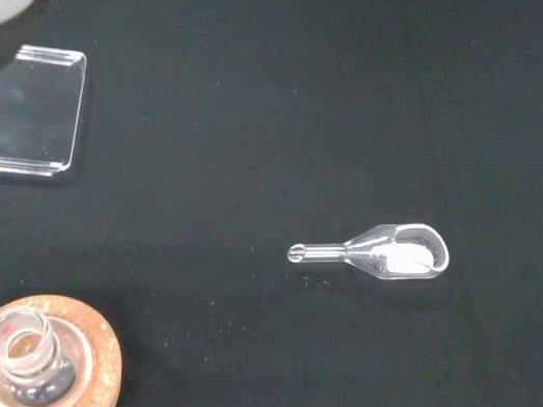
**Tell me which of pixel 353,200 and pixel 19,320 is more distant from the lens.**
pixel 353,200

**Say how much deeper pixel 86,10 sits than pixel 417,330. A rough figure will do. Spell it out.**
seventy millimetres

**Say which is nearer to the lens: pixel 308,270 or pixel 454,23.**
pixel 308,270

